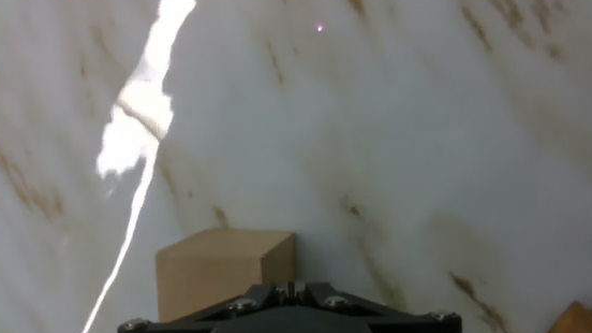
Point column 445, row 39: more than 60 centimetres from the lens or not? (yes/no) No
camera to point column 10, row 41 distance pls Approx. 34 centimetres
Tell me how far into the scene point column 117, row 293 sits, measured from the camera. Approx. 33 centimetres
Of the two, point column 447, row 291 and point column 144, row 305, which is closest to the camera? Point column 447, row 291
